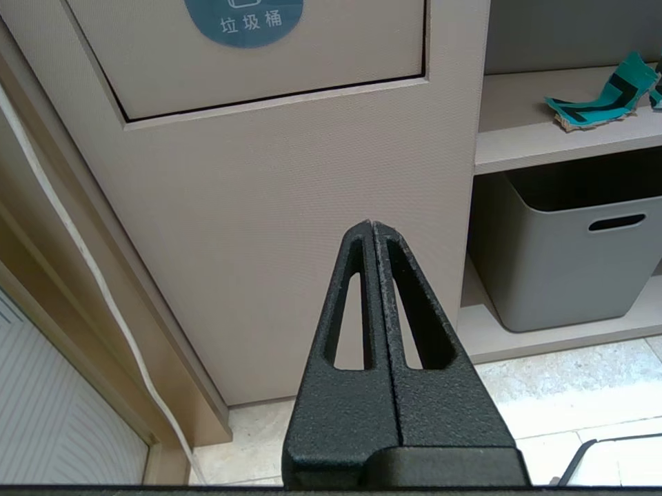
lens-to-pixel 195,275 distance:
57.4cm
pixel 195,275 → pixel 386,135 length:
29.6cm
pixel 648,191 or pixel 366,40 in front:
pixel 366,40
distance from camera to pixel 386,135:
47.1cm
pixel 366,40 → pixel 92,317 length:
43.5cm
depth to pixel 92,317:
53.3cm
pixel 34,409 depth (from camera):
46.8cm
